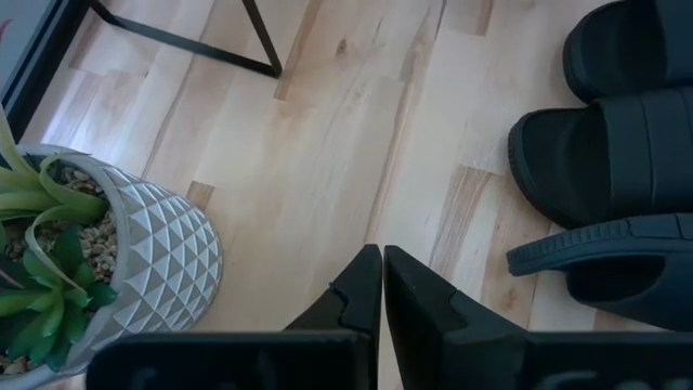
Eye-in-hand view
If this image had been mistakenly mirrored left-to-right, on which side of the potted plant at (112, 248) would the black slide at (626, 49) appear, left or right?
Left.
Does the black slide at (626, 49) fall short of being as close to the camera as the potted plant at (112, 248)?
Yes.
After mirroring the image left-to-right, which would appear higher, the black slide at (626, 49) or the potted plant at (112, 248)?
The black slide.
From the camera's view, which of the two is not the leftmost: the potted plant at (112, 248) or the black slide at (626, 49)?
The black slide.
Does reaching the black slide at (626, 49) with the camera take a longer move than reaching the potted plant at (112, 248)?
Yes.
